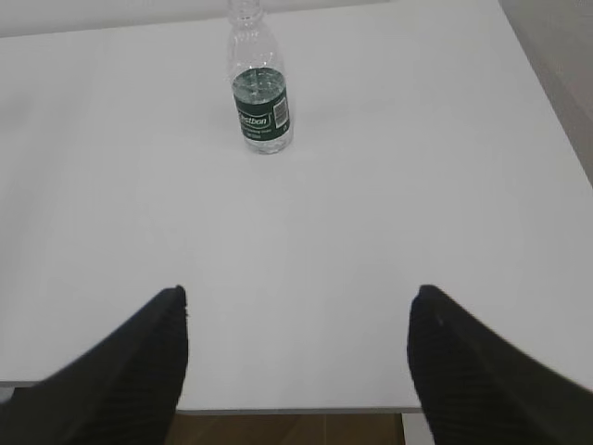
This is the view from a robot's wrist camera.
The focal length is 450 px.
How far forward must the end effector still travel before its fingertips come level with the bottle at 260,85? 0.365 m
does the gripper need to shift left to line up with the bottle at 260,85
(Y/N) Y
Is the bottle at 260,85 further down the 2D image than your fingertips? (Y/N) N
